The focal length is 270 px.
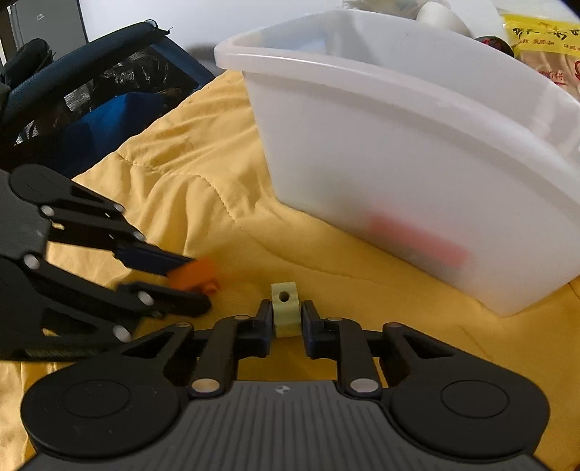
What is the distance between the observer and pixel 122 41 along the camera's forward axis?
14.09 inches

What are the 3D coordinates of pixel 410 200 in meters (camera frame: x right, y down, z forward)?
(0.068, -0.025, 0.139)

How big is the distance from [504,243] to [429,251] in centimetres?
5.5

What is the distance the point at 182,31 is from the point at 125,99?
0.559 meters

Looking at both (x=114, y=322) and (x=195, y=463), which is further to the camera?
(x=114, y=322)

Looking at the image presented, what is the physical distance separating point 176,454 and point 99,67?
1.935 feet

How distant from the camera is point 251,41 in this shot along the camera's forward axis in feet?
0.441

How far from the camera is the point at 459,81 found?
17.9cm

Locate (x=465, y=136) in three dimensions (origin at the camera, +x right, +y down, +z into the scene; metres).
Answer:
(0.071, -0.043, 0.085)

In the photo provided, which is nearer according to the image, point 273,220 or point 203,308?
point 203,308

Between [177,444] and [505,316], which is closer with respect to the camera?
[177,444]

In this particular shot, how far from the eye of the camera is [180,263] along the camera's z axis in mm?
166

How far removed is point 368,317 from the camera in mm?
163

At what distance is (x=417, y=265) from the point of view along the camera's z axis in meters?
0.181

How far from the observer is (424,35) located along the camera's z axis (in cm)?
16.6

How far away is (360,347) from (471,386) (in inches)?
1.42

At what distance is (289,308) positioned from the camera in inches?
5.18

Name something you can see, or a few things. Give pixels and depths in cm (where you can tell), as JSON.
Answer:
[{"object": "dark blue chair", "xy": [90, 90]}, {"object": "orange block", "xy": [193, 275], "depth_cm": 16.3}]
